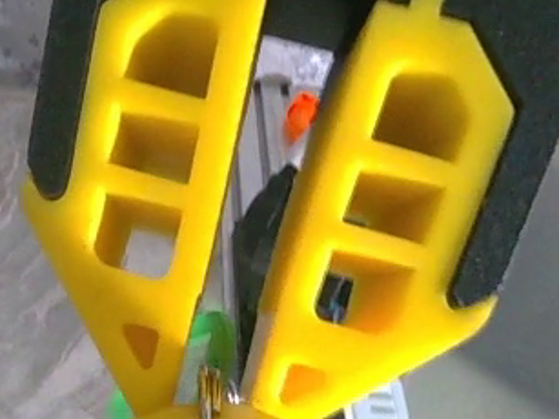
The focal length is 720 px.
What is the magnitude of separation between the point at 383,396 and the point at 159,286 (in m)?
0.46

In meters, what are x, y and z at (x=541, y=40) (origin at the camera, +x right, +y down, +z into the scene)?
(0.031, -0.020, 0.088)

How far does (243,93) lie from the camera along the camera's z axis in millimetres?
88

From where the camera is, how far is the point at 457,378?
21.78 inches

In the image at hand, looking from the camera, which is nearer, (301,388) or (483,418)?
(301,388)

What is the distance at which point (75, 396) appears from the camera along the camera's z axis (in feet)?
1.53

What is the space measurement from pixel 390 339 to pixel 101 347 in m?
0.04

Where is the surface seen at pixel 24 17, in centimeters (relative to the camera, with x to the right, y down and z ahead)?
(-25.8, -19.5, 69.3)

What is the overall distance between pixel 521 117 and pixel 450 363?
0.50 metres

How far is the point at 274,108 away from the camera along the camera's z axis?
2.437 feet

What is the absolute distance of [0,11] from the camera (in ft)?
2.25

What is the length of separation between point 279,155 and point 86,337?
275 mm

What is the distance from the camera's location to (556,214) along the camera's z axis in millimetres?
718

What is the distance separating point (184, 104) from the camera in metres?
0.09

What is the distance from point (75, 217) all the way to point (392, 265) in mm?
40

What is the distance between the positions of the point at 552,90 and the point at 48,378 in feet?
1.46

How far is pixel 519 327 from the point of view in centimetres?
60.4

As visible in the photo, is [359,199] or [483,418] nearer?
[359,199]

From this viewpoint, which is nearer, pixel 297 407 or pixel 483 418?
pixel 297 407

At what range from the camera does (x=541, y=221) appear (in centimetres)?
70.6

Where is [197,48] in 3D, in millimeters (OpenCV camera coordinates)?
(-11, -21, 92)
